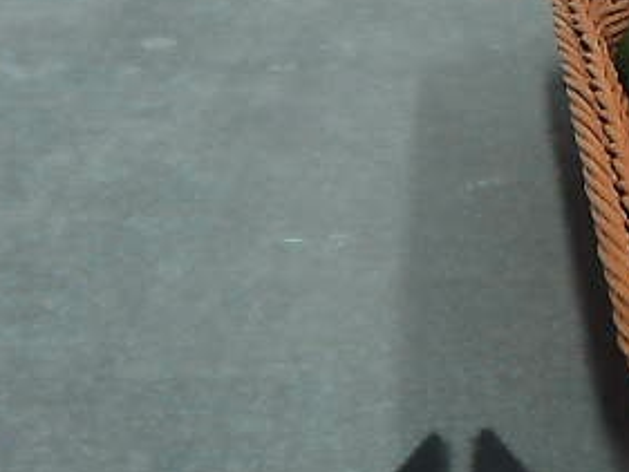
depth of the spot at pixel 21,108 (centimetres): 48.1
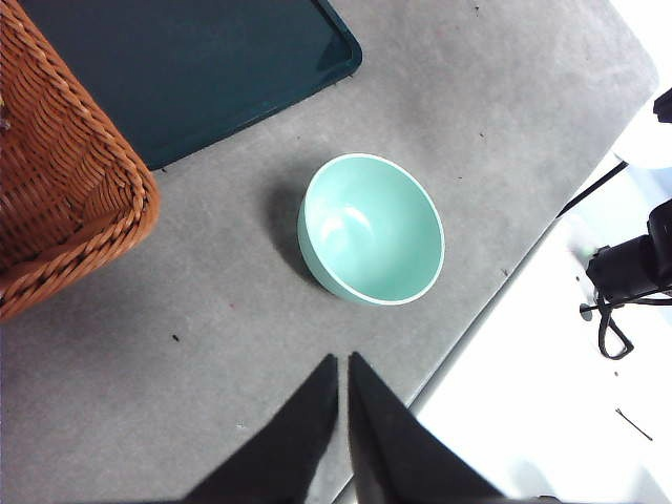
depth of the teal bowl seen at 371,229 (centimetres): 41.1
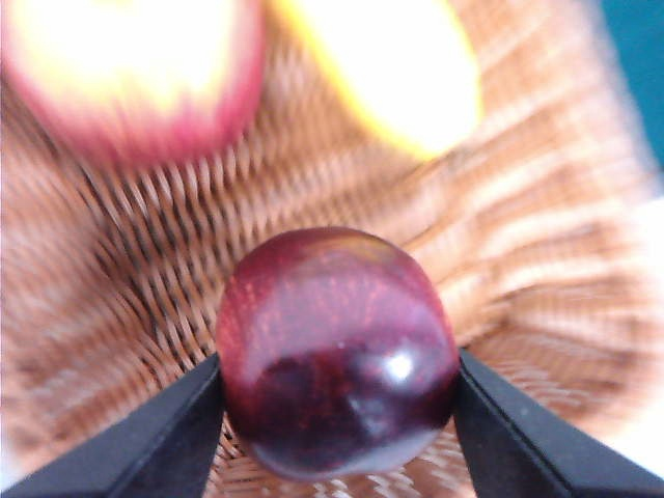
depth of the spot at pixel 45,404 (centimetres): 13.4
